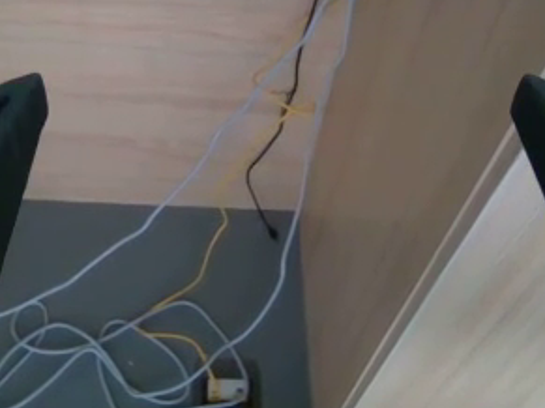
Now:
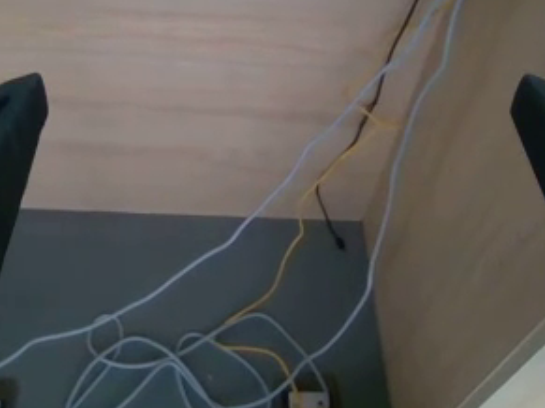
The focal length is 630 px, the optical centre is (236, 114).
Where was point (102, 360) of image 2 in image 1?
[23, 346]
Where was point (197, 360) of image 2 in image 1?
[119, 346]
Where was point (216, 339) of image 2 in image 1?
[139, 326]
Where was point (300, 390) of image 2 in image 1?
[218, 376]
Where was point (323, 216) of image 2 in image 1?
[253, 205]
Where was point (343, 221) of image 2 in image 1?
[275, 211]
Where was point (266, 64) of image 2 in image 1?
[180, 50]
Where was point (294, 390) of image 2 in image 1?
[212, 376]
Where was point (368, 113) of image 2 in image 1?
[287, 100]
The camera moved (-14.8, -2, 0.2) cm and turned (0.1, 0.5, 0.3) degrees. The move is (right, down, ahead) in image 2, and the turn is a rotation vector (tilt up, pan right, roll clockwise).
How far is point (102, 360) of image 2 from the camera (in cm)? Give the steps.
Match in image 1: (23, 346)
Lens distortion: small
Without the rotation = (23, 346) rotated by (-0.1, -0.5, -0.3) degrees = (18, 349)
Disparity in x = 18 − 102 = -84 px
Pixels from centre = 18 − 236 = -218 px
Depth = (focal length × move right − pixels from centre × move ahead) ÷ disparity = (630 × (-14.8) − (-218) × 0.2) ÷ (-84) = (-9324 − (-43.6)) ÷ (-84) = -9280.4 ÷ (-84) = 110.5 cm
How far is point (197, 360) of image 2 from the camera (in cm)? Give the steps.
Match in image 1: (119, 346)
Lens distortion: small
Without the rotation = (119, 346) rotated by (-0.1, -0.5, -0.3) degrees = (114, 348)
Disparity in x = 114 − 197 = -83 px
Pixels from centre = 114 − 236 = -122 px
Depth = (focal length × move right − pixels from centre × move ahead) ÷ disparity = (630 × (-14.8) − (-122) × 0.2) ÷ (-83) = (-9324 − (-24.4)) ÷ (-83) = -9299.6 ÷ (-83) = 112.0 cm
